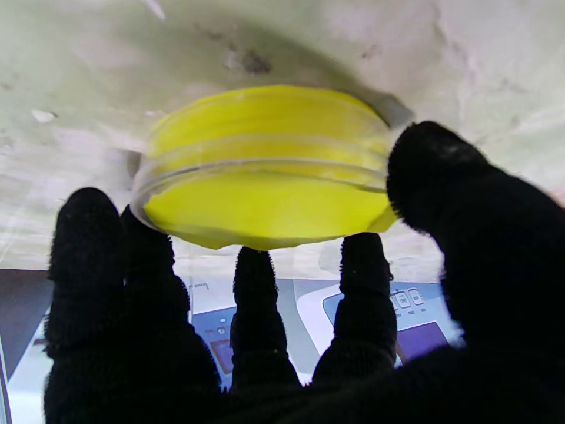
Note to self: check how much farther pixel <7, 243> is from the camera than the yellow dish near <265, 168>. Give it in centimeters. Reply in plain English. (Use "skip" if it's out of view.)
Estimated 11.2 cm.
